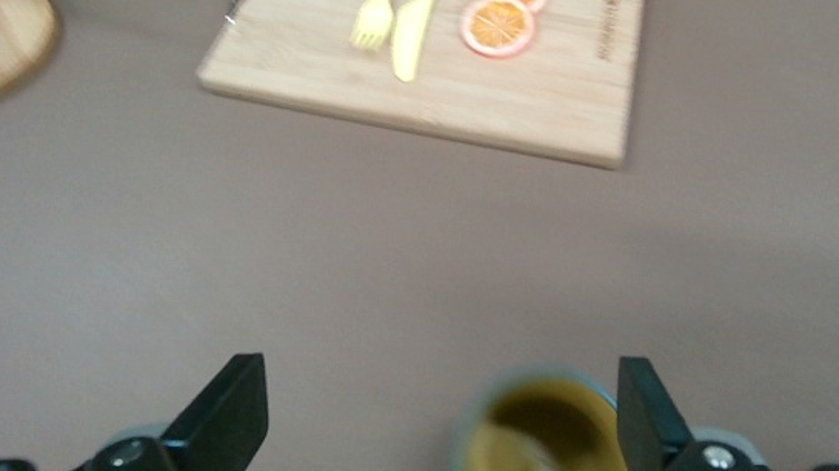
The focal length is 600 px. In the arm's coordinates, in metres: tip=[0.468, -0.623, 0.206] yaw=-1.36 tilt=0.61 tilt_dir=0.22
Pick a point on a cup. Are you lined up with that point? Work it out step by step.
Cup: pixel (544, 456)
Going straight down, the gripper lands at: (466, 450)
Error right in the image ≈ 0.037 m
Error up in the image ≈ -0.009 m
Image right, in the arm's axes = (cos(yaw), sin(yaw)) = (cos(-1.36), sin(-1.36)) = (0.209, -0.978)
Image up, in the arm's axes = (-sin(yaw), cos(yaw)) = (0.978, 0.209)
Move = error right * image right + error up * image up = 0.037 * (0.209, -0.978) + (-0.009) * (0.978, 0.209) = (-0.001, -0.038) m
Target = tip + move = (0.468, -0.623) + (-0.001, -0.038) = (0.467, -0.661) m
Length of the move = sqrt((-0.001)^2 + (-0.038)^2) = 0.038 m
Lined up (within 0.02 m)? 0.038 >= 0.02, so no
